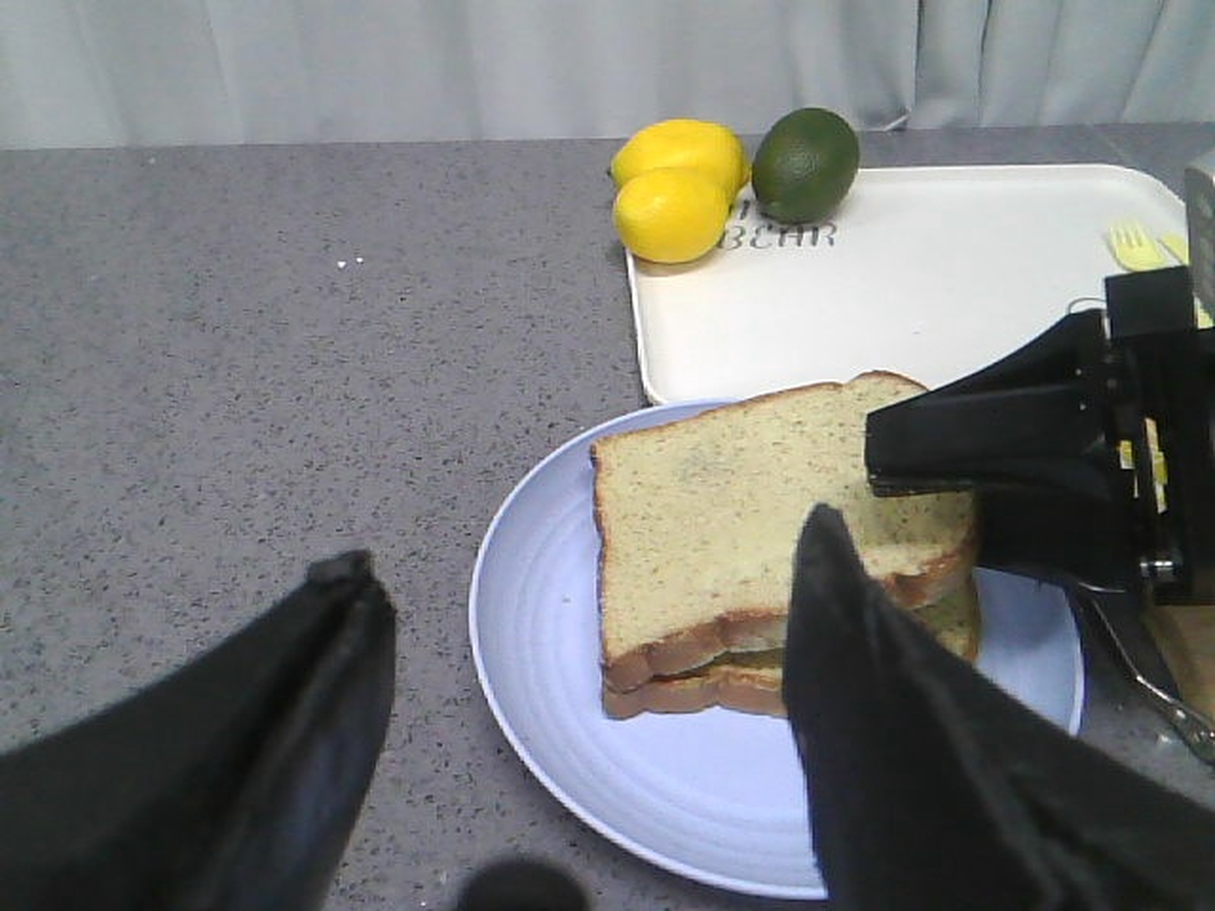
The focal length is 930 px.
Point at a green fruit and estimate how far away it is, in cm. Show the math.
Location: (807, 160)
Endpoints: (776, 222), (831, 112)
Size in pixels = √((831 − 776)² + (222 − 112)²) = 123 px
True size ≈ 7.7 cm
Depth = focal length × true size / size in pixels = 930 × 7.7 / 123 = 58.2 cm
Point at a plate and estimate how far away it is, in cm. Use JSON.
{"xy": [553, 629], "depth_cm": 36.7}
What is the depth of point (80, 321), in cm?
54.0
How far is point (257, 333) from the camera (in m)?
0.533
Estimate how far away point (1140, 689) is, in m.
0.351
